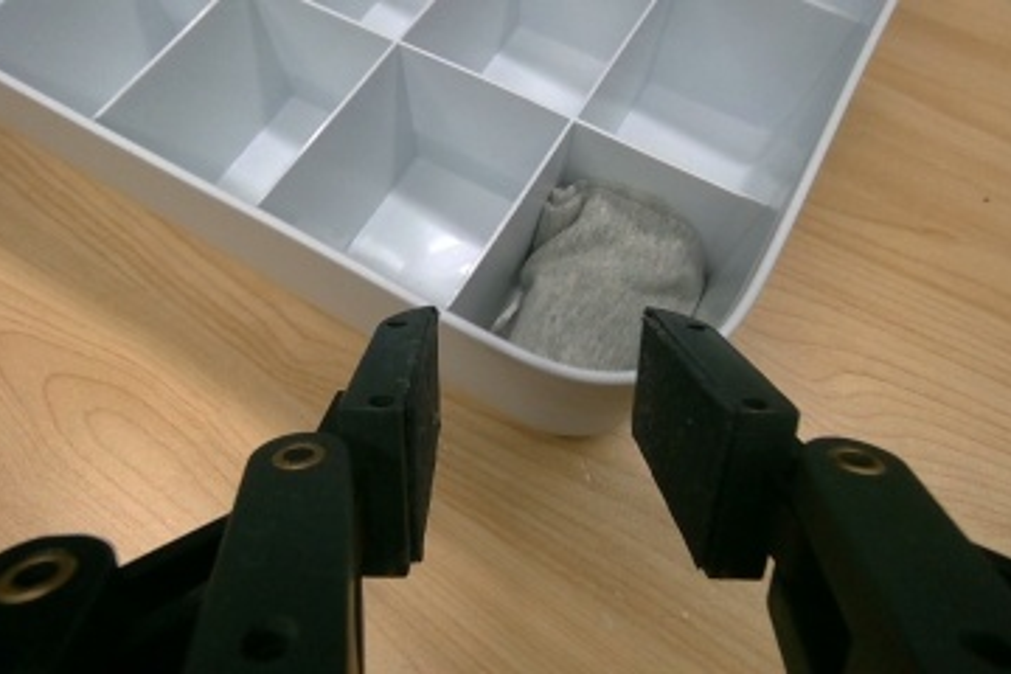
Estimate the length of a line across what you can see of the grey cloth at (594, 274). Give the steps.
Actual span ≈ 5.2 cm
Endpoints: (532, 249), (688, 314)
Span in pixels = √((688 − 532)² + (314 − 249)²) = 169 px
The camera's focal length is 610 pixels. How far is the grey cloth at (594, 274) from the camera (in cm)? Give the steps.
Depth = focal length × actual span / span in pixels = 610 × 5.2 / 169 = 18.8 cm
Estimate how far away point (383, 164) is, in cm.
21.6
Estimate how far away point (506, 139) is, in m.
0.198
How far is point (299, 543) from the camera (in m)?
0.056
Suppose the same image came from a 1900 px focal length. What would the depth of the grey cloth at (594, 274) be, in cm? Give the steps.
Depth = focal length × actual span / span in pixels = 1900 × 5.2 / 169 = 58.5 cm
